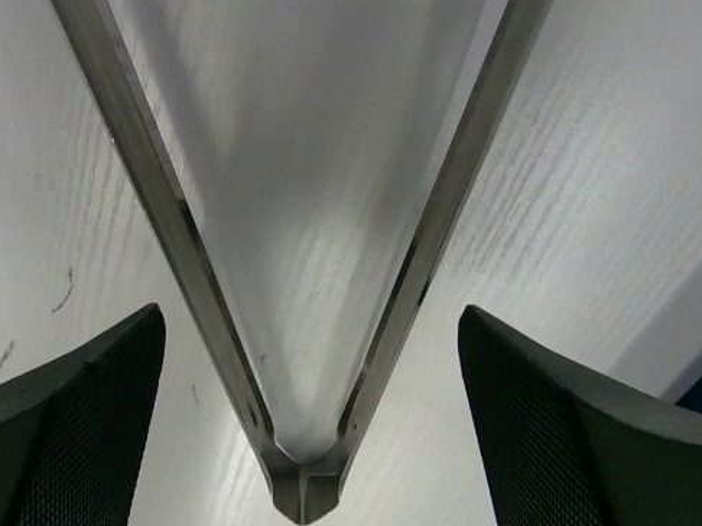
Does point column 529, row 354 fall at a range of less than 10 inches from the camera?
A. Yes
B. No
A.
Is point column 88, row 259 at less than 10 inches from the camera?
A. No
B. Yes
B.
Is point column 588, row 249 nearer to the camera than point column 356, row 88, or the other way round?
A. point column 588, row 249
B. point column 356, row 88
B.
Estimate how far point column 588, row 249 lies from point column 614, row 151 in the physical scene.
1.1 inches
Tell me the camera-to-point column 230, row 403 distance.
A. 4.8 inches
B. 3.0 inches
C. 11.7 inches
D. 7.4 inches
D.
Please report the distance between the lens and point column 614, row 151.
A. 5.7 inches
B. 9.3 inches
A.
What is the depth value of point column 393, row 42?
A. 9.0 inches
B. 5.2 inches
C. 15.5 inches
B.
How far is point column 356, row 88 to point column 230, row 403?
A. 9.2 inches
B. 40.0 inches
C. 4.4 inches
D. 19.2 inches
C.
